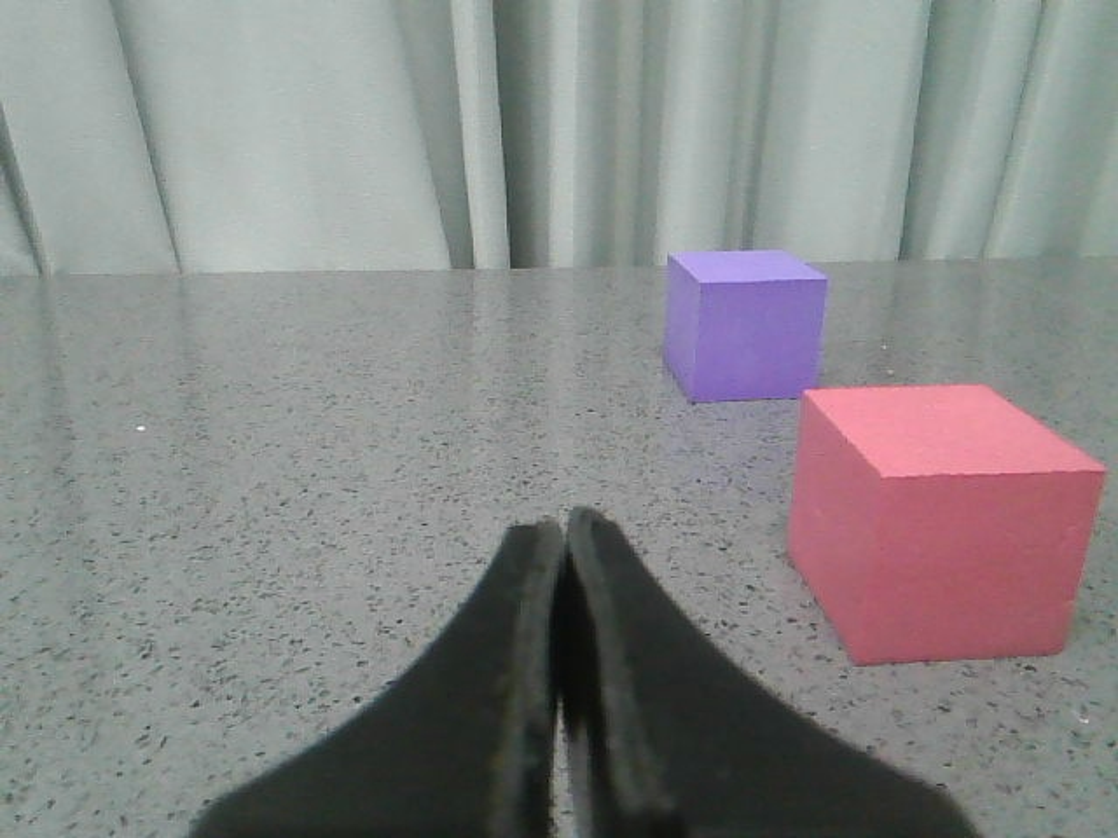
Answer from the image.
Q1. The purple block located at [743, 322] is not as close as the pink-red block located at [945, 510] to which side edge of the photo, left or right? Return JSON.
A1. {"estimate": "right"}

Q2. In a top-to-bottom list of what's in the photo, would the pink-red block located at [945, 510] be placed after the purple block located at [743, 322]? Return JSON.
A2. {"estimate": "yes"}

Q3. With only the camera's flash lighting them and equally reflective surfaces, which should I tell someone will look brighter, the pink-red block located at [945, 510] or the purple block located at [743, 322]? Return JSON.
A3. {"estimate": "the pink-red block"}

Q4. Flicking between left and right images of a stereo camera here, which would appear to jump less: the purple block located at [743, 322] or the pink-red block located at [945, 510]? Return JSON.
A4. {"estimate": "the purple block"}

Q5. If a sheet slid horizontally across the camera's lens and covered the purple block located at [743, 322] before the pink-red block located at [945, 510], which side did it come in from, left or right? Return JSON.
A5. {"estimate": "left"}

